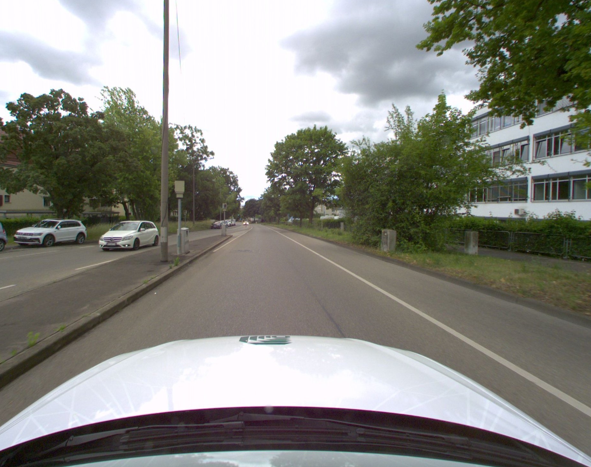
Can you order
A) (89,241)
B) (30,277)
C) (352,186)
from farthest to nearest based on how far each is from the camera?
(89,241) → (352,186) → (30,277)

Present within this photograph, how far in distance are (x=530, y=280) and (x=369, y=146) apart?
9160 mm

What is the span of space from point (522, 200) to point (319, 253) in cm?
2666

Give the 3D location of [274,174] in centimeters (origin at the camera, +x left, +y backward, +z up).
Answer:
(310, -4294, 815)

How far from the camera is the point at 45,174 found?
19338mm

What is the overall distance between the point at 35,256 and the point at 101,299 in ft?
34.5

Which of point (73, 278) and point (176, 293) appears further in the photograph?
point (73, 278)

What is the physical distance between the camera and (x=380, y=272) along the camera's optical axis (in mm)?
9264

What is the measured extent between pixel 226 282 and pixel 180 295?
1.53 metres

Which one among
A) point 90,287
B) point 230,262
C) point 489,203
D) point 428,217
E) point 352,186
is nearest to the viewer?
point 90,287

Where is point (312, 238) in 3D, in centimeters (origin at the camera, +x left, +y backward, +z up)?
(-122, -2465, -35)

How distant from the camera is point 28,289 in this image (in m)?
6.24

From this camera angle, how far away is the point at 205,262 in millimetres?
10725

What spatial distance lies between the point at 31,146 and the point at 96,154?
3767 millimetres

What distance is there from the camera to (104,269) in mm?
8371

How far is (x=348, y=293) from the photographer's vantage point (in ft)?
21.8

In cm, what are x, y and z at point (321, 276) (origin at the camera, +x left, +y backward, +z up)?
(-64, -839, -111)

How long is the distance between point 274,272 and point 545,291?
5.74 m

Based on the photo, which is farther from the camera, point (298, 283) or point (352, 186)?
point (352, 186)

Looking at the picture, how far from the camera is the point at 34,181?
18388mm

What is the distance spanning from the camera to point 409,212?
564 inches

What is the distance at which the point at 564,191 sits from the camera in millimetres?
30128

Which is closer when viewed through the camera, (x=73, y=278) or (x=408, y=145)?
(x=73, y=278)
